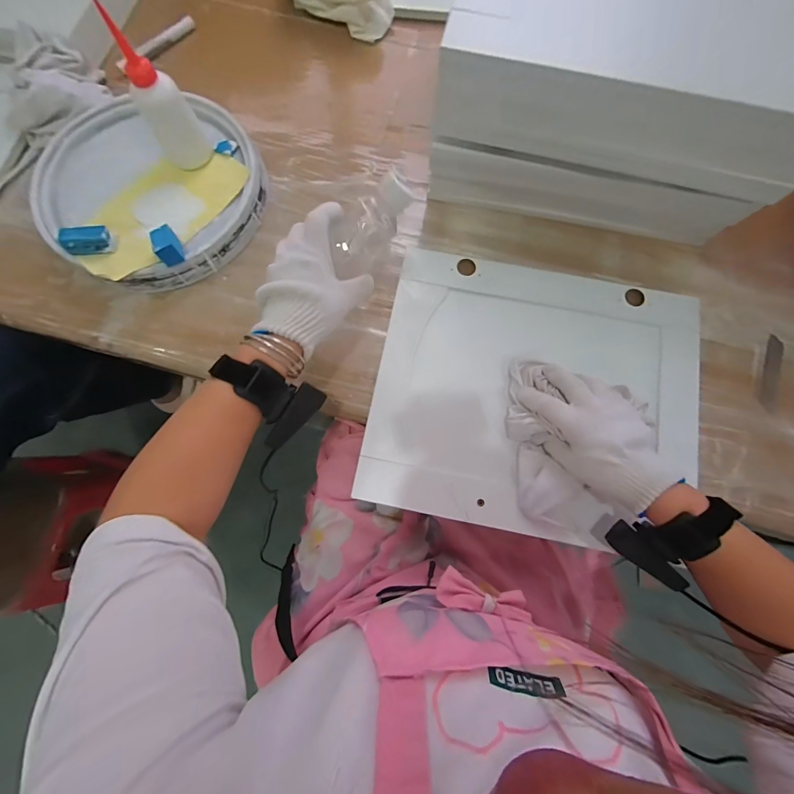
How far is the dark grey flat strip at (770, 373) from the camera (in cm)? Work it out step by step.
Opposite edges: (775, 335), (766, 410)
True size ≈ 9.7 cm
Apparent size = √((775 − 766)² + (410 − 335)²) = 76 px
Focal length ≈ 350 px
Depth = focal length × true size ÷ apparent size = 350 × 9.7 ÷ 76 = 44.7 cm
